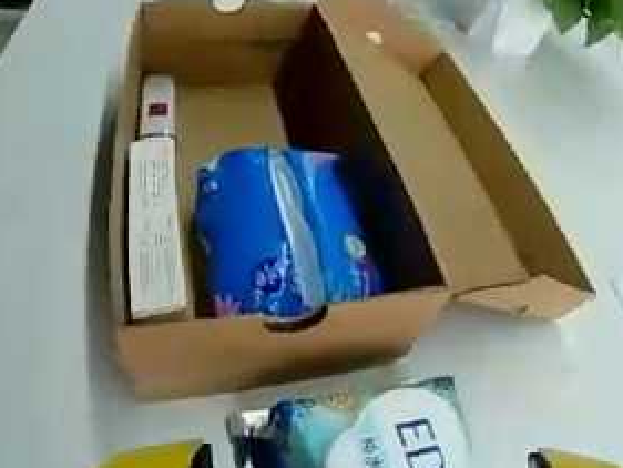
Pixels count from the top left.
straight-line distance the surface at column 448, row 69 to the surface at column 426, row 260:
286 mm
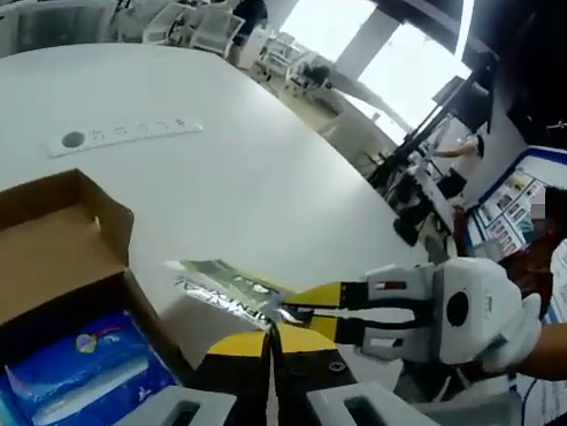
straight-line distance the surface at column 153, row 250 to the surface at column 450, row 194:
2748 mm
